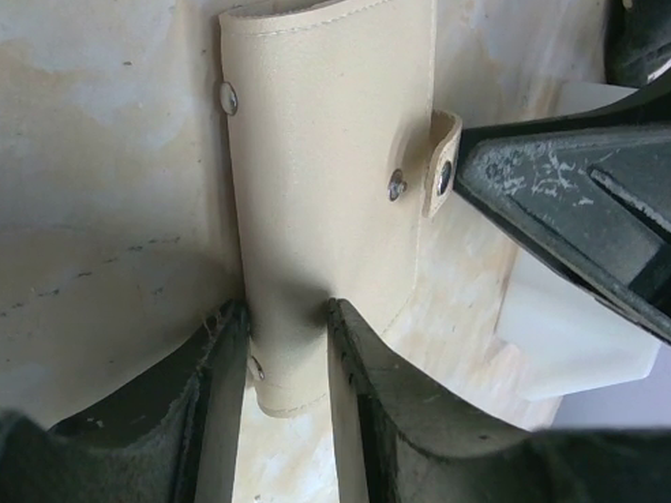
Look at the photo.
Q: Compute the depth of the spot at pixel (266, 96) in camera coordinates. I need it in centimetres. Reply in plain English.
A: In camera coordinates, the spot at pixel (266, 96) has a depth of 11.5 cm.
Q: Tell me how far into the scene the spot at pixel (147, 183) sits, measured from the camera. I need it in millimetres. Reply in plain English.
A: In this image, the depth of the spot at pixel (147, 183) is roughly 116 mm.
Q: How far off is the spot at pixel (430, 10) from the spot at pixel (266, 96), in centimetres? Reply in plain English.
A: The estimated distance from the spot at pixel (430, 10) to the spot at pixel (266, 96) is 6.4 cm.
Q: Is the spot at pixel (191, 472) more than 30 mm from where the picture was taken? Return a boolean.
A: true
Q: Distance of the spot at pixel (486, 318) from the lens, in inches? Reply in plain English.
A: The camera sees the spot at pixel (486, 318) at a depth of 13.1 in.
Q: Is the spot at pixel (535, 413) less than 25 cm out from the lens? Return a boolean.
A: false
